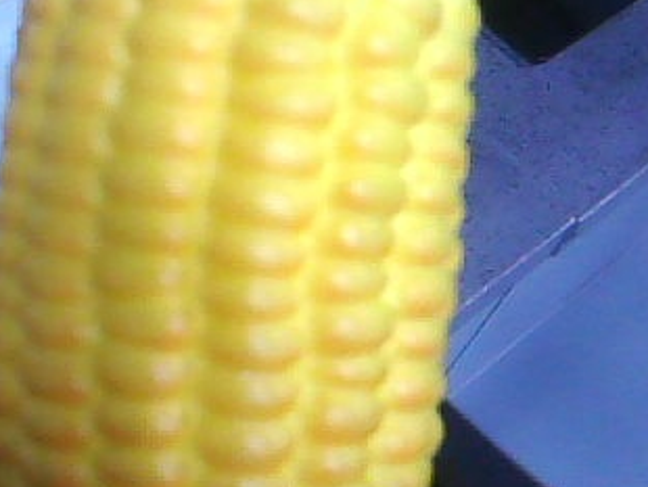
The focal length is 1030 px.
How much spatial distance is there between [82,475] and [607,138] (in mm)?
568

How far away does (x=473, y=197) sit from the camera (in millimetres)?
572

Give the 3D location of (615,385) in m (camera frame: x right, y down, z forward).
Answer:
(0.366, 0.179, 1.401)

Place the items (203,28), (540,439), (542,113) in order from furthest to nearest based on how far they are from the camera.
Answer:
1. (540,439)
2. (542,113)
3. (203,28)

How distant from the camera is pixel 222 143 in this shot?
81 mm

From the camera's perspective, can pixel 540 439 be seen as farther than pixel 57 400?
Yes

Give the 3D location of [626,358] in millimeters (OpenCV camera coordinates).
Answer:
(386, 147, 1424)

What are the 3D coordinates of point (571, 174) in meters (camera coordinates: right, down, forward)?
(0.136, -0.039, 0.598)

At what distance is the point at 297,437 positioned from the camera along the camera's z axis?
0.086 meters

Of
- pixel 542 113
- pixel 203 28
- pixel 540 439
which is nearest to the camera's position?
pixel 203 28

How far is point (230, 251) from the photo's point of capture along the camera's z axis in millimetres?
82

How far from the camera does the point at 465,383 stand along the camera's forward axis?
1196mm

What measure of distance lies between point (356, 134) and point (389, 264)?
0.012 m

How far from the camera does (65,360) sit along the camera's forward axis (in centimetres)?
8.3

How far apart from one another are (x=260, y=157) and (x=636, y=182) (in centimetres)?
56.4

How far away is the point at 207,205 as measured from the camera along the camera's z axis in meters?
0.081

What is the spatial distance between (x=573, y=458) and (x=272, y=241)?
1333 mm

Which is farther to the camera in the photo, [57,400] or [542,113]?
[542,113]

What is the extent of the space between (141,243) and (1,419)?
2.1 cm

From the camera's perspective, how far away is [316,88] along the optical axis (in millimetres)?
82

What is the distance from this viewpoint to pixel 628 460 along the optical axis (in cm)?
135.7
